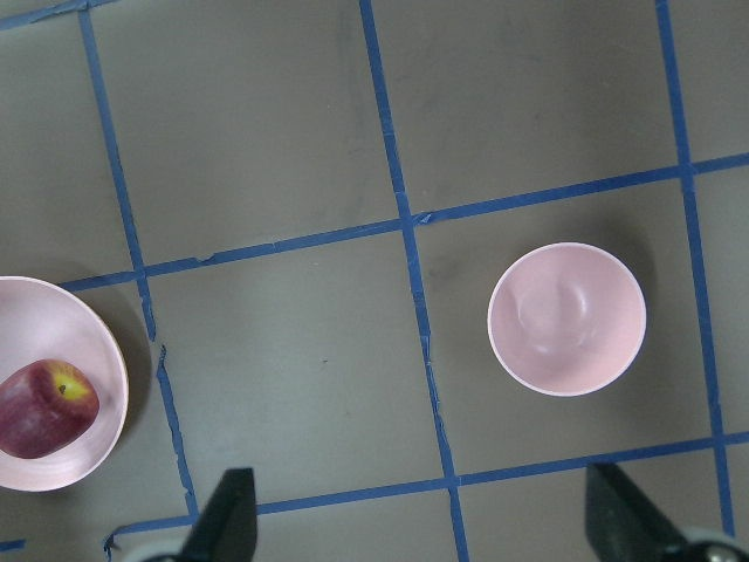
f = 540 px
The bowl at pixel (565, 319) measures 11.6cm across.
The estimated depth of the bowl at pixel (565, 319) from the camera is 45.5cm.
